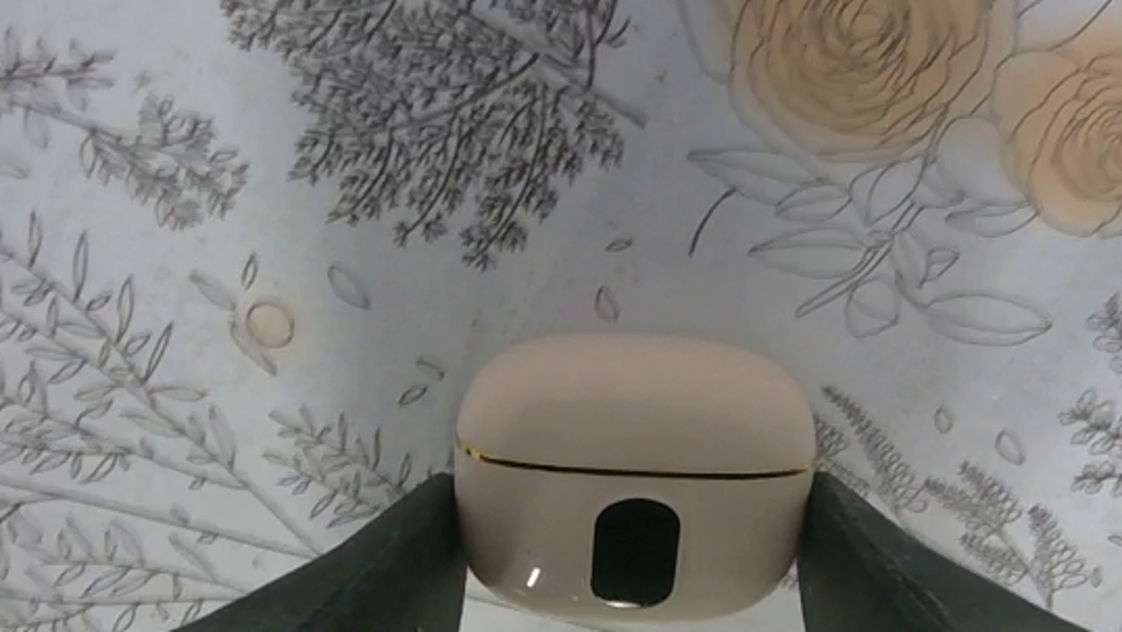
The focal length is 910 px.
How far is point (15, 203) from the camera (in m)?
0.133
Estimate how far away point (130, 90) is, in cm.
12.8
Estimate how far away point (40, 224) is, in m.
0.135
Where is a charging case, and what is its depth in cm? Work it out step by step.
Location: (637, 441)
Endpoints: (455, 476), (812, 476)
Size in pixels = 812 - 455 = 357 px
Actual size ≈ 5.2 cm
Distance = focal length × actual size / size in pixels = 910 × 5.2 / 357 = 13.3 cm
